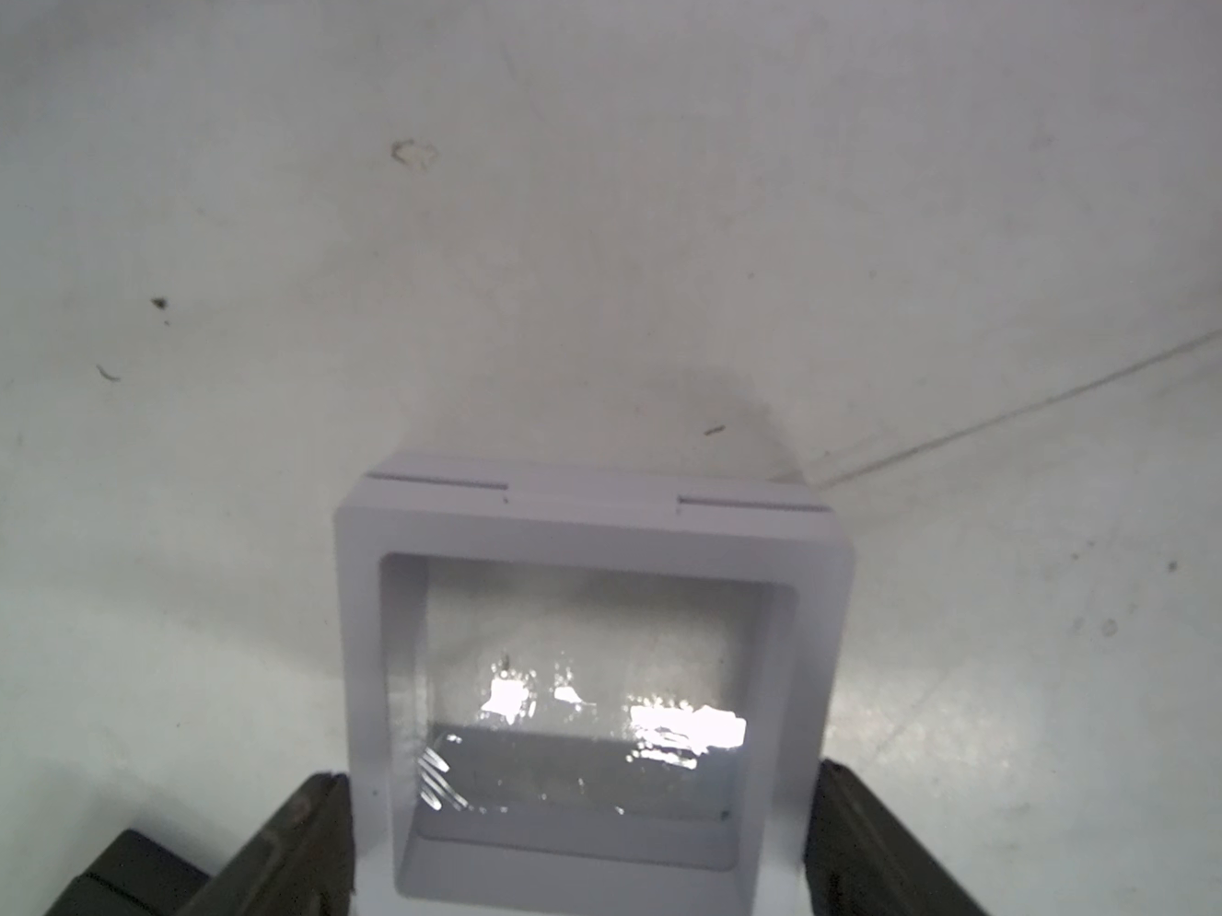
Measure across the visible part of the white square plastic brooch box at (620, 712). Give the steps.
Actual size ≈ 6.5 cm
Opposite edges: (346, 689), (823, 730)
Size in pixels = sqrt((823 - 346)^2 + (730 - 689)^2) = 479 px
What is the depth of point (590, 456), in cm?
9.5
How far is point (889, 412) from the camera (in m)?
0.090
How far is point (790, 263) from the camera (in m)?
0.085
